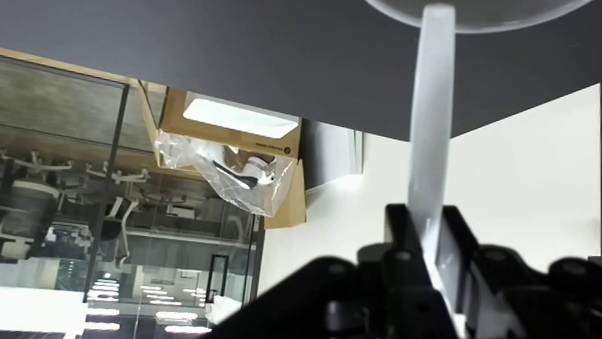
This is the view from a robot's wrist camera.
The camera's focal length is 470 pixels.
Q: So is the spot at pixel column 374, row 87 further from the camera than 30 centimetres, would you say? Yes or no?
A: yes
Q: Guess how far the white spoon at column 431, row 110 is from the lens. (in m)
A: approx. 0.15 metres
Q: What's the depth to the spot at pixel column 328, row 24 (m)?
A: approx. 0.43 metres
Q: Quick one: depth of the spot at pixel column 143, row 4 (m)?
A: approx. 0.44 metres
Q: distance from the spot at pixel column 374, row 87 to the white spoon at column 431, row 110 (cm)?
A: approx. 41 centimetres
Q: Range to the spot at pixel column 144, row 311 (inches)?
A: approx. 184 inches
